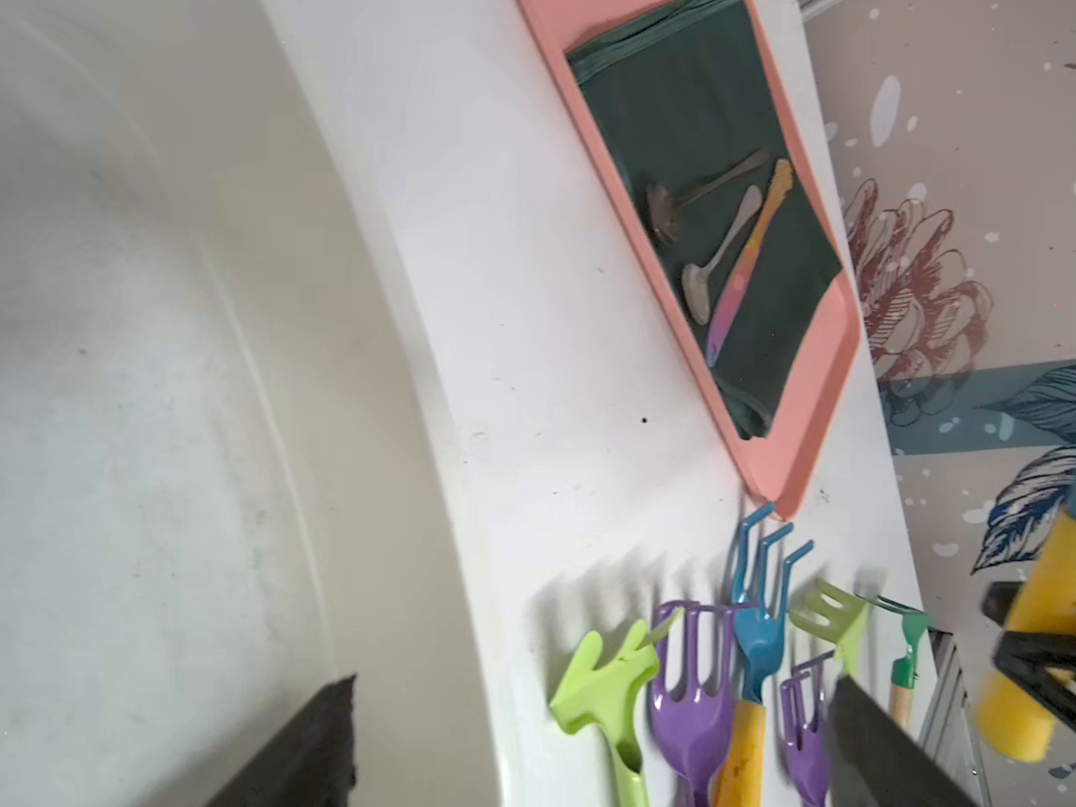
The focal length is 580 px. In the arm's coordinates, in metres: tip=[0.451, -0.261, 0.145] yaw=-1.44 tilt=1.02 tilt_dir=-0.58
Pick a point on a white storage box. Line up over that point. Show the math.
White storage box: at (417, 406)
Spot straight below the gripper: (288, 620)
Error right in the picture ~ -0.004 m
Error up in the picture ~ 0.053 m
Picture right, in the arm's axes = (cos(yaw), sin(yaw)) = (cos(-1.44), sin(-1.44)) = (0.130, -0.991)
Picture up, in the arm's axes = (-sin(yaw), cos(yaw)) = (0.991, 0.130)
Move = error right * picture right + error up * picture up = -0.004 * (0.130, -0.991) + 0.053 * (0.991, 0.130) = (0.052, 0.011) m
Target = tip + move = (0.451, -0.261) + (0.052, 0.011) = (0.503, -0.250) m
Length of the move = sqrt(0.052**2 + 0.011**2) = 0.053 m
Lined up already (within 0.02 m)? 0.053 >= 0.02, so no
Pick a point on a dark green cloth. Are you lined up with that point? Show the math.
Dark green cloth: at (676, 85)
Spot straight below the gripper: (288, 620)
Error right in the picture ~ 0.202 m
Error up in the picture ~ 0.287 m
Picture right, in the arm's axes = (cos(yaw), sin(yaw)) = (cos(-1.44), sin(-1.44)) = (0.130, -0.991)
Picture up, in the arm's axes = (-sin(yaw), cos(yaw)) = (0.991, 0.130)
Move = error right * picture right + error up * picture up = 0.202 * (0.130, -0.991) + 0.287 * (0.991, 0.130) = (0.311, -0.163) m
Target = tip + move = (0.451, -0.261) + (0.311, -0.163) = (0.762, -0.424) m
Length of the move = sqrt(0.311**2 + (-0.163)**2) = 0.351 m
Lined up (within 0.02 m)? 0.351 >= 0.02, so no
